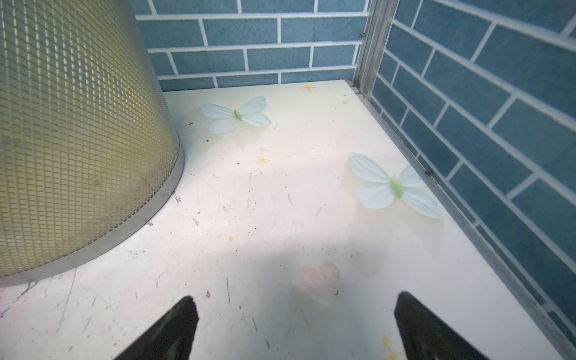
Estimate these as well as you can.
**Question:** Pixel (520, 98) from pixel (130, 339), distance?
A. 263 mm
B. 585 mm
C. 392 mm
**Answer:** C

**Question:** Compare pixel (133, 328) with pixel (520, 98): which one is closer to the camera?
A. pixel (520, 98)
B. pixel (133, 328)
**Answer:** B

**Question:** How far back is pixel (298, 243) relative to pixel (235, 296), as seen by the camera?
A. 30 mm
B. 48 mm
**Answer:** A

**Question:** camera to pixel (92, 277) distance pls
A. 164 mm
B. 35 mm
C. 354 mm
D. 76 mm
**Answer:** A

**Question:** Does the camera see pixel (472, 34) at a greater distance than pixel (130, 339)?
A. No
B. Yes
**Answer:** B

